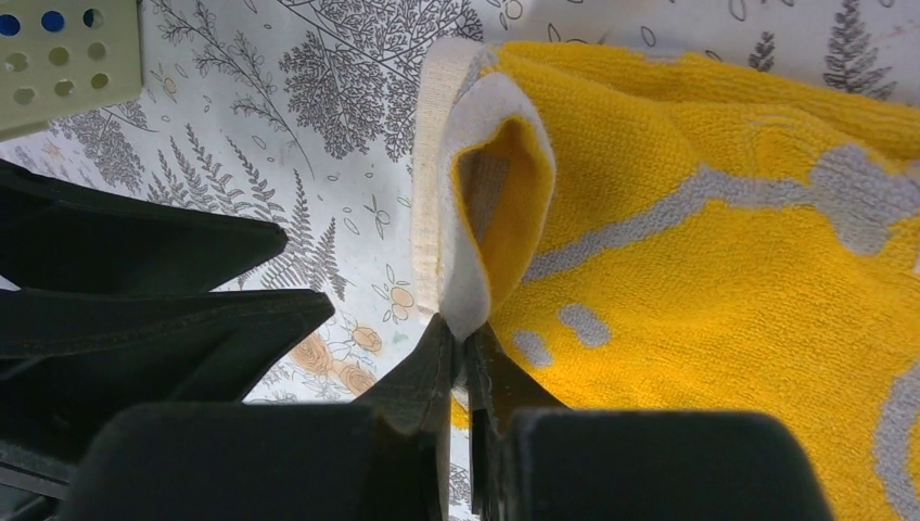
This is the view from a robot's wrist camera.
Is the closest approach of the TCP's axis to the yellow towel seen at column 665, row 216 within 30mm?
Nope.
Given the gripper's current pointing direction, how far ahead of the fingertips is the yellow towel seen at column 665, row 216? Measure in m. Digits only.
0.010
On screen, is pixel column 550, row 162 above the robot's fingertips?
Yep.
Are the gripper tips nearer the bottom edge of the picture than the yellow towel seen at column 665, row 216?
Yep.
